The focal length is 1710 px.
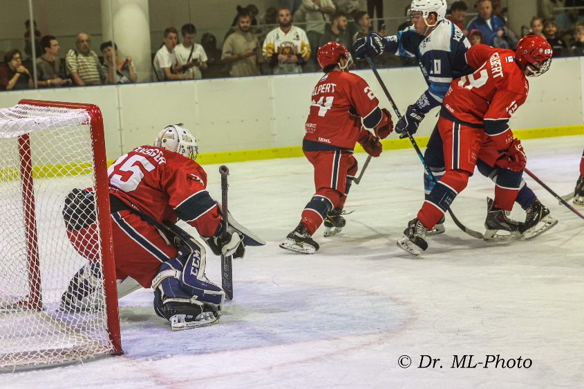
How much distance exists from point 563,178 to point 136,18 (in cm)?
590

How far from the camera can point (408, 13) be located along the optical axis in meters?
9.89

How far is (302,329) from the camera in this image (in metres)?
6.32

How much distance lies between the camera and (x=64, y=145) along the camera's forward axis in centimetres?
1446

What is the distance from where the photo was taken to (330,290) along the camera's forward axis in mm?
7586

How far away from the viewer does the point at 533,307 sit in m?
6.65

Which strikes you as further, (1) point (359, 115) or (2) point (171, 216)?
(1) point (359, 115)

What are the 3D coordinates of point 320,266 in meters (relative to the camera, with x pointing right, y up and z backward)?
(0.14, -0.36, -8.63)

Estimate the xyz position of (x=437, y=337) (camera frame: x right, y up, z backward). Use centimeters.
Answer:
(51, -50, -596)

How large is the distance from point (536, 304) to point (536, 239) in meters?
2.74

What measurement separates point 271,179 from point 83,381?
32.4ft

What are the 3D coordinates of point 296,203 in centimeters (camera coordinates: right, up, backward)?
(4, -6, -1263)

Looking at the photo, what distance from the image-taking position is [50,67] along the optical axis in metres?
16.9

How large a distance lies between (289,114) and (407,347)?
12672 millimetres

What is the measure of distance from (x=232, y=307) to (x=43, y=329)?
862 millimetres

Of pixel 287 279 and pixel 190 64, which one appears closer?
pixel 287 279

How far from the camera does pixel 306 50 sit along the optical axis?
60.7 feet

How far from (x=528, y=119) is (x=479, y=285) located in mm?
12217

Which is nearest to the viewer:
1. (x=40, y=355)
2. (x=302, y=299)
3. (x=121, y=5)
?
(x=40, y=355)

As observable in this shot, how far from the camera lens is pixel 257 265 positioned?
28.8ft

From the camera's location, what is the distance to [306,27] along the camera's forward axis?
1877 centimetres

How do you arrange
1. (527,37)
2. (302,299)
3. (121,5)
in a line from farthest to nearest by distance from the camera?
(121,5), (527,37), (302,299)

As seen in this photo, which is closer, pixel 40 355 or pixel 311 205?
pixel 40 355
